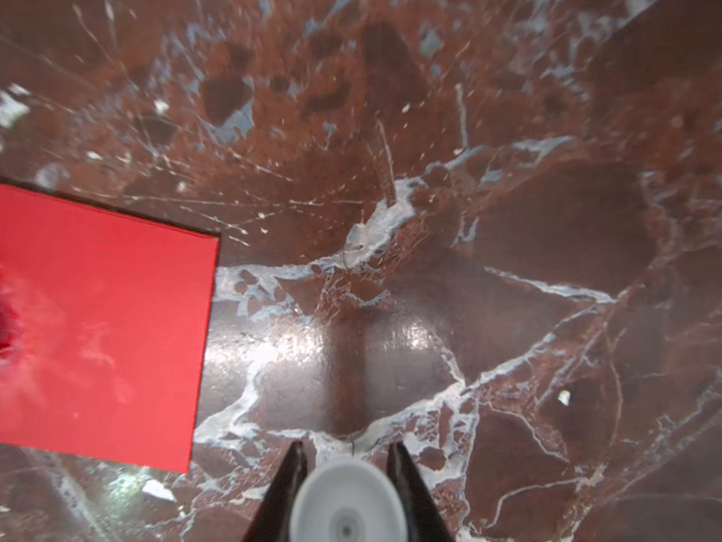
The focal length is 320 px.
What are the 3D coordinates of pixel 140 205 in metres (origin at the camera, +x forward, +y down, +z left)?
(0.115, -0.023, 0.082)

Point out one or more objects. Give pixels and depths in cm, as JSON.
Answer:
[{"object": "red envelope", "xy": [63, 326], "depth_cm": 12.3}]

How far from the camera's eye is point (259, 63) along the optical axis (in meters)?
0.105

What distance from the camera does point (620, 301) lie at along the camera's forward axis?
14.1cm

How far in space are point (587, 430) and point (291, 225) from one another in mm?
165

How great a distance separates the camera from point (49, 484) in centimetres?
14.7

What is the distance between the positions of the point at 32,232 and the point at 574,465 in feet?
0.841

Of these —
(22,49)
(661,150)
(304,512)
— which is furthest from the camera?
(661,150)

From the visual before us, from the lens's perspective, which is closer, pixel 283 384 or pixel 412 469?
pixel 412 469

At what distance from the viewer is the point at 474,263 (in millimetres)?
131

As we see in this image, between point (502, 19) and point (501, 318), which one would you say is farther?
point (501, 318)

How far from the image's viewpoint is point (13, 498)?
0.147 metres

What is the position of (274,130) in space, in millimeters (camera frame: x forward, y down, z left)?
(111, -46, 31)

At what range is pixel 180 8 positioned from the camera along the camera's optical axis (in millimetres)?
99

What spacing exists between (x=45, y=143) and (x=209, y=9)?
72 millimetres

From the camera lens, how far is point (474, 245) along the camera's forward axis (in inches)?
5.08

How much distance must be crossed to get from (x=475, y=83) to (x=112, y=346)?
0.553ft

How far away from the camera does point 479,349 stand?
0.142 m
